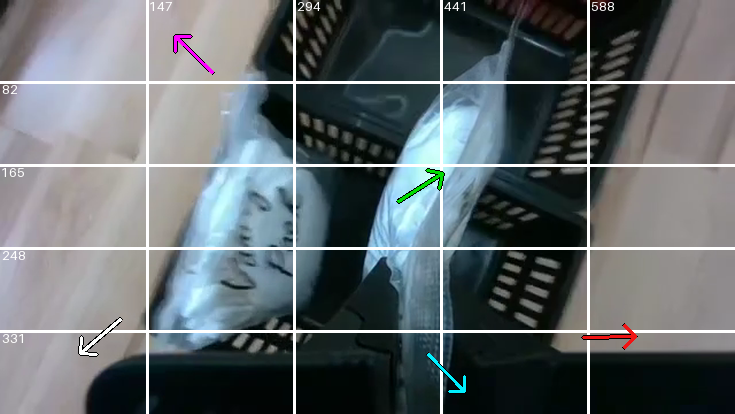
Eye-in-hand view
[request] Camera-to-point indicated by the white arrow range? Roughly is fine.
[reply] 196 millimetres.
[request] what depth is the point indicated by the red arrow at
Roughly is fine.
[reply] 207 millimetres.
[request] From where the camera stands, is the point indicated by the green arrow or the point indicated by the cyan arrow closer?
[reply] The point indicated by the cyan arrow.
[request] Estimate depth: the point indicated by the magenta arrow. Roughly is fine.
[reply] 205 millimetres.
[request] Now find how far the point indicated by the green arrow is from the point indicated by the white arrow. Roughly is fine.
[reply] 217 millimetres.
